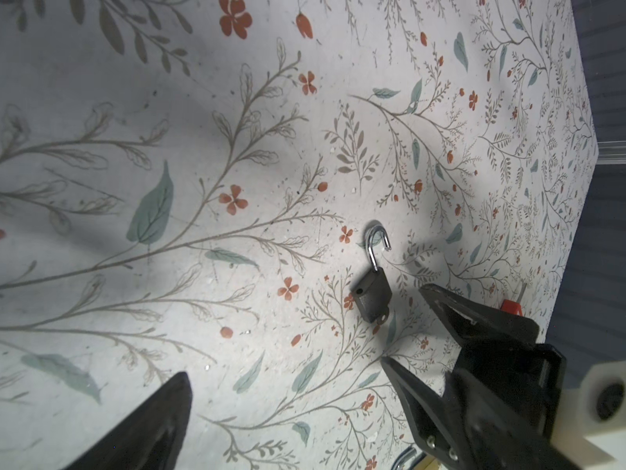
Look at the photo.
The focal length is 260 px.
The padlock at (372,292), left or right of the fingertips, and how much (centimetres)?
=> 4.3 right
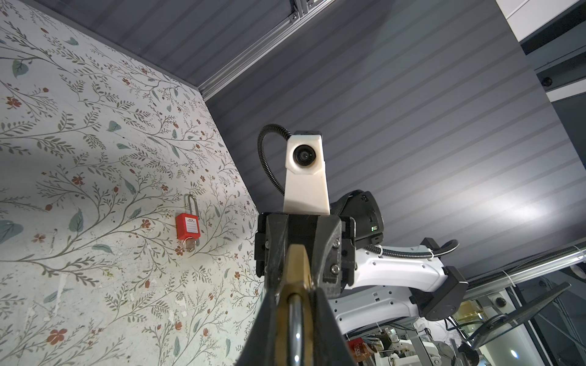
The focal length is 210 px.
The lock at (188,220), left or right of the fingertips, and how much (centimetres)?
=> 20.6 left
